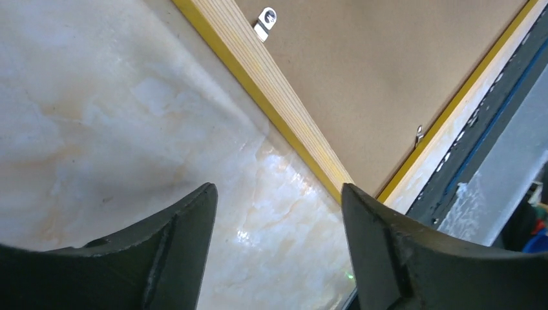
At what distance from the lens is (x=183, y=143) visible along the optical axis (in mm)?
142

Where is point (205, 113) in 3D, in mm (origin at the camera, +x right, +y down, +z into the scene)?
(-38, -21, 143)

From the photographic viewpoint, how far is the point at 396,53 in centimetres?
21.1

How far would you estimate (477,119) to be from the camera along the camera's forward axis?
14.38 inches

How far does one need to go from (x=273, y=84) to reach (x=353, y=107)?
87 mm

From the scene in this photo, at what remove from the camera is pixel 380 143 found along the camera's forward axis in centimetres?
23.9

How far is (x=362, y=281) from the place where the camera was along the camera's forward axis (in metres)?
0.11

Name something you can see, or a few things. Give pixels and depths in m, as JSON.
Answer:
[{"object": "board", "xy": [382, 72], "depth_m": 0.209}]

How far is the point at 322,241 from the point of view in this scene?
0.26 metres

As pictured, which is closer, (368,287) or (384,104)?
(368,287)

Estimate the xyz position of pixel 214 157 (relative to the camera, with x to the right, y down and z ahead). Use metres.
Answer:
(-0.036, 0.001, 0.156)

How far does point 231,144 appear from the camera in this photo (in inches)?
6.27

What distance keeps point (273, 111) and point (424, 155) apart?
0.19 metres

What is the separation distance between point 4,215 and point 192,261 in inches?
3.04

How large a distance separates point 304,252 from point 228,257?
0.08 m

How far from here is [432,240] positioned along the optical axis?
3.00 inches

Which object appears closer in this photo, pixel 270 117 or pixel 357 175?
pixel 270 117

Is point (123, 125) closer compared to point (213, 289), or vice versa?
point (123, 125)
